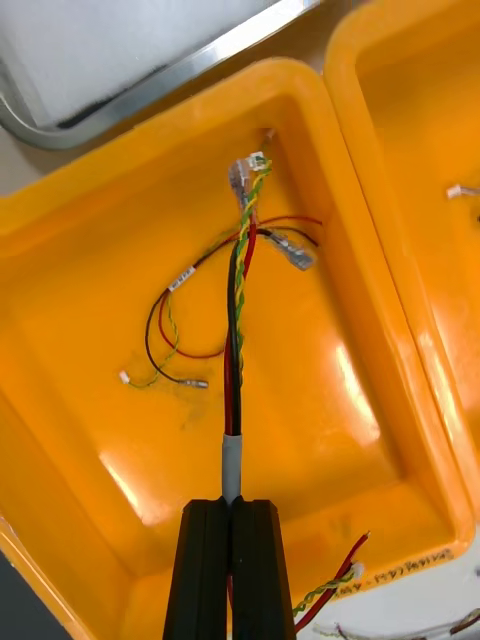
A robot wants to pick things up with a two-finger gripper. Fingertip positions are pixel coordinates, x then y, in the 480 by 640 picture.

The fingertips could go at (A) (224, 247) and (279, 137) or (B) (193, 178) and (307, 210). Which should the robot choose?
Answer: B

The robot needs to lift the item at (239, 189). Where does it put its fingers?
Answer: [[213, 210], [276, 230]]

